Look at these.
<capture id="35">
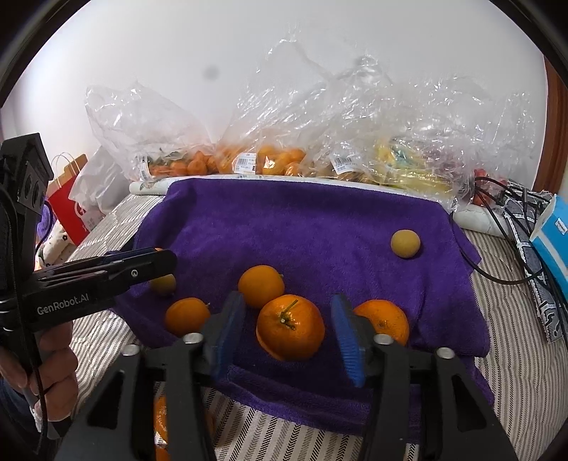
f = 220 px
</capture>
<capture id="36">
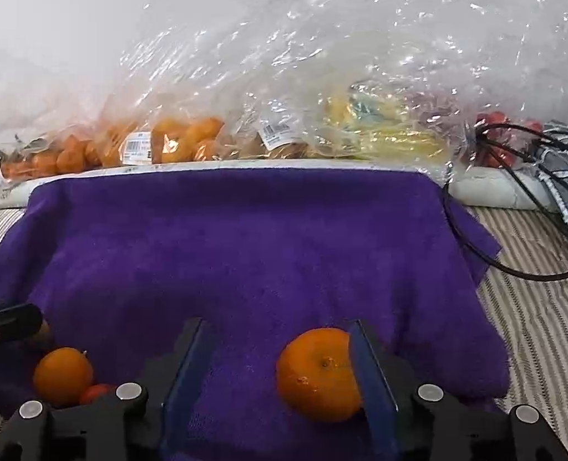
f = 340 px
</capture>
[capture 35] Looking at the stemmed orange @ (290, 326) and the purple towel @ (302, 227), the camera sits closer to the stemmed orange.
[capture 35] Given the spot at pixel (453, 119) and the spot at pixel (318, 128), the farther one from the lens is the spot at pixel (318, 128).
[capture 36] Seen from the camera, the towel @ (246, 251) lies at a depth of 23.2 centimetres.
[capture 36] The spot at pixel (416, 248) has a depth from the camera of 19.4 centimetres.
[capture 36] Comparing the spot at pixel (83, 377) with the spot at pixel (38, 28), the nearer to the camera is the spot at pixel (83, 377).
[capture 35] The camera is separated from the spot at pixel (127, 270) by 10.7 centimetres.
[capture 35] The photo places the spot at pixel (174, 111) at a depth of 30.9 centimetres.
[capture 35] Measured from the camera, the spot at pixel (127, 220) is 32.0 centimetres away.
